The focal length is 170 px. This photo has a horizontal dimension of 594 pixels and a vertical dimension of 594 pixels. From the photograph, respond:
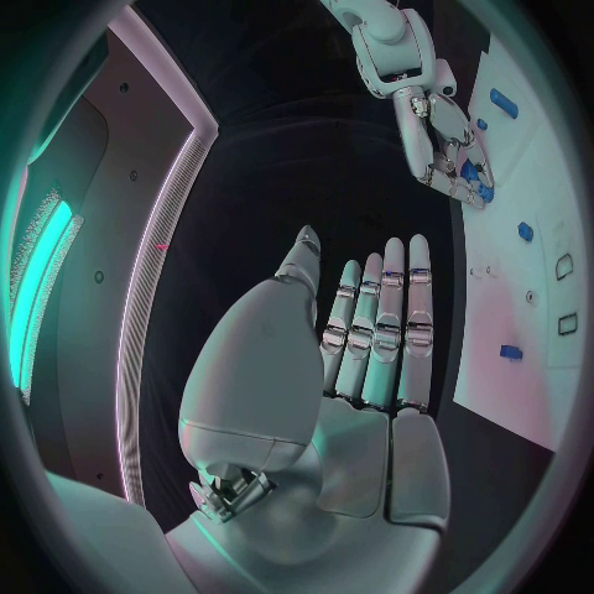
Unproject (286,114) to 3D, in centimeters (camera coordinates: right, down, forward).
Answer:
(-9.3, -94.9, 85.1)

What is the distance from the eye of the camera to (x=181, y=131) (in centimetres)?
87.1

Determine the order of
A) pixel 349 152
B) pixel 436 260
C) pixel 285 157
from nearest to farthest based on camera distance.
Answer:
pixel 436 260, pixel 349 152, pixel 285 157

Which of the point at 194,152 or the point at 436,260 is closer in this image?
the point at 436,260

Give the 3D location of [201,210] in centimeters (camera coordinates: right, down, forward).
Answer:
(-64.0, -44.3, 92.2)

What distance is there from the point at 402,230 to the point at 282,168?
597mm

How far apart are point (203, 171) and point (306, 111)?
2.775 ft

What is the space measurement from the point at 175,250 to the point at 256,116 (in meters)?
0.986

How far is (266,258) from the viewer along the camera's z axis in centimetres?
66.6

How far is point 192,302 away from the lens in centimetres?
77.4

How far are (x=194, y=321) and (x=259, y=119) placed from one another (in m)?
1.170

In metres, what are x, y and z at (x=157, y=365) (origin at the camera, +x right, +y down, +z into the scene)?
(-0.891, 0.342, 0.795)

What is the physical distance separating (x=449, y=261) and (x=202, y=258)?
1092 mm

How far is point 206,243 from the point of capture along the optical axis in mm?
829

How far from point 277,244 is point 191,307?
0.534m

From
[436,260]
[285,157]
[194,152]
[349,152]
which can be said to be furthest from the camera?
[194,152]

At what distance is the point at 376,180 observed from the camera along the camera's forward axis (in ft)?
1.847

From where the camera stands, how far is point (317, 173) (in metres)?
0.665

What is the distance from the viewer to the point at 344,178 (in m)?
0.614

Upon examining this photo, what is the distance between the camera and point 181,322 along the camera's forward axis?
779 millimetres

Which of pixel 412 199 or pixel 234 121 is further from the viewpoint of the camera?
pixel 234 121

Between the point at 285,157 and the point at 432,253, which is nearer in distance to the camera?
the point at 432,253

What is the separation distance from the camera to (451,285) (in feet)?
1.404
